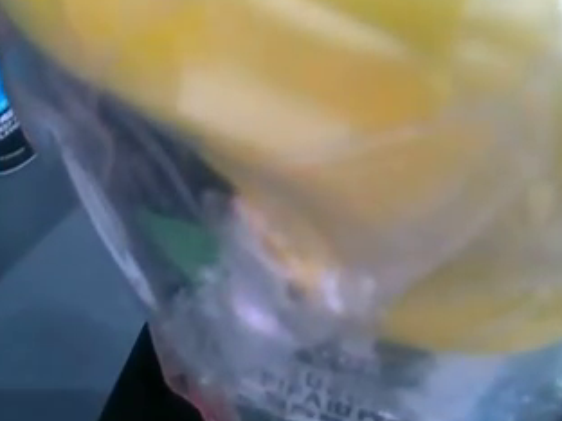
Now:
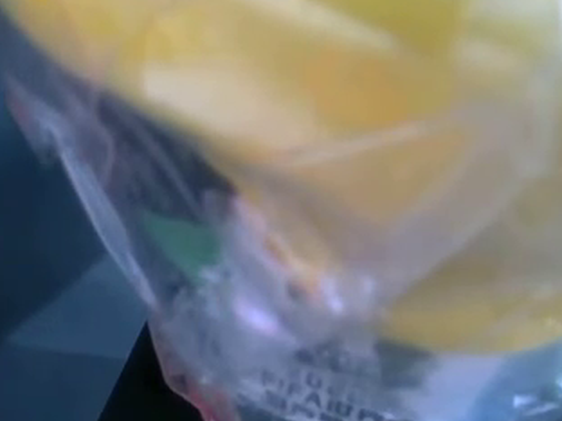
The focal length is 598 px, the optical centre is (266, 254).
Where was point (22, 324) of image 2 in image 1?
out of view
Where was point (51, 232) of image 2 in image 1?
out of view
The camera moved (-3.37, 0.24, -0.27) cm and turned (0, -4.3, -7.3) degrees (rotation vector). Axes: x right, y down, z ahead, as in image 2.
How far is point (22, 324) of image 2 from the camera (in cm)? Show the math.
Match in image 1: out of view, so can't triangulate
Estimated depth ~ 27.0 cm
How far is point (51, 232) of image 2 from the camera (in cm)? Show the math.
Match in image 1: out of view, so can't triangulate
Estimated depth ~ 30.6 cm
